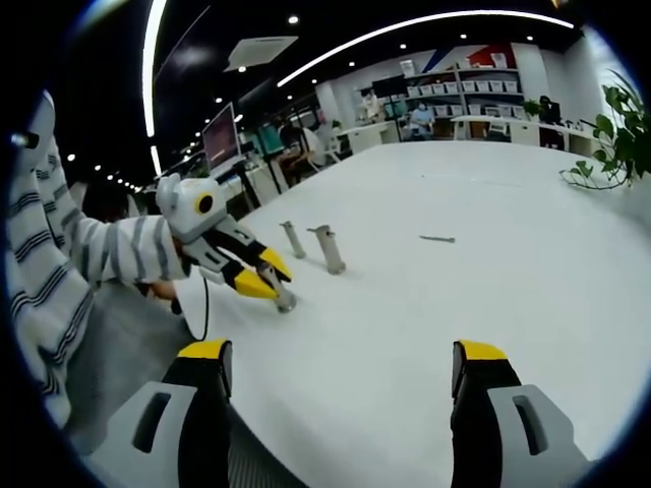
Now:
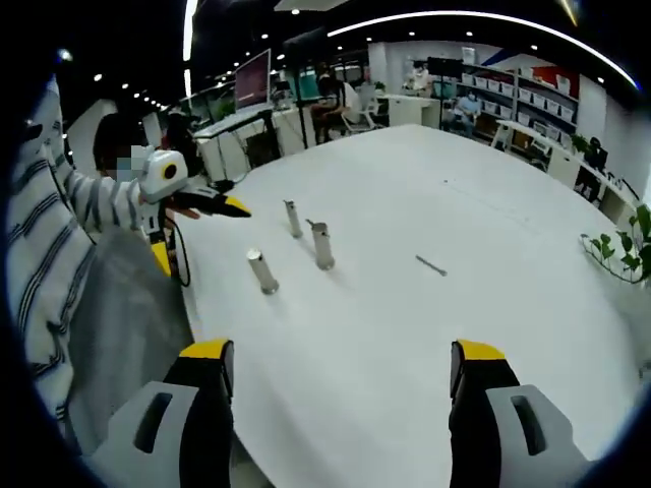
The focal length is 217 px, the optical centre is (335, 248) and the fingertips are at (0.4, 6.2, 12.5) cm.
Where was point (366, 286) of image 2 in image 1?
[382, 273]
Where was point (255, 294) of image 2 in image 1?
[273, 314]
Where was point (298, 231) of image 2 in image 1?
[301, 252]
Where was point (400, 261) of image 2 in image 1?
[406, 245]
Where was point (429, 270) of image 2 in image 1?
[437, 243]
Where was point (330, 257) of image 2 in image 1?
[340, 262]
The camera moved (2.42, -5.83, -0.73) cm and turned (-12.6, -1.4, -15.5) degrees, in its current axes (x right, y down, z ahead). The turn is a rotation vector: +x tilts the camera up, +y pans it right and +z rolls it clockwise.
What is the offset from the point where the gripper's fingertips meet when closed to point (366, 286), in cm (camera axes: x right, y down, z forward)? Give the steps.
In image 1: (382, 273)
Lens distortion: small
Without the rotation = (382, 273) rotated by (12.6, 1.4, 15.5) degrees = (385, 238)
Parallax in y = 238 − 286 = -48 px
Pixels from centre = 238 − 248 = -10 px
Depth = (focal length × move down − pixels from centre × move ahead) / parallax = (217 × (-5.83) − (-10) × (-0.73)) / (-48) = (-1265.11 − 7.3) / (-48) = -1272.41 / (-48) = 26.5 cm
Right of the camera = (x − centre x) × depth / focal length = (366 − 335) × 26.5 / 217 = 3.8 cm
Down from the camera = (y − centre y) × depth / focal length = (286 − 248) × 26.5 / 217 = 4.6 cm
From the fingertips = (right, down, depth) − fingertips = (3.8, 4.6, 26.5) − (0.4, 6.2, 12.5) = (3.4, -1.6, 14.0) cm
Between the fingers? no
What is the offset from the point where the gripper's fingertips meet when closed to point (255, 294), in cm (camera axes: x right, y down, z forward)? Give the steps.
In image 1: (273, 314)
Lens distortion: small
Without the rotation = (273, 314) rotated by (12.6, 1.4, 15.5) degrees = (272, 247)
Parallax in y = 247 − 294 = -47 px
Pixels from centre = 247 − 248 = -1 px
Depth = (focal length × move down − pixels from centre × move ahead) / parallax = (217 × (-5.83) − (-1) × (-0.73)) / (-47) = (-1265.11 − 0.73) / (-47) = -1265.84 / (-47) = 26.9 cm
Right of the camera ≈ -10.6 cm
Down from the camera ≈ 6.0 cm
From the fingertips = (right, down, depth) − fingertips = (-10.6, 6.0, 26.9) − (0.4, 6.2, 12.5) = (-11.0, -0.2, 14.4) cm
Between the fingers? no
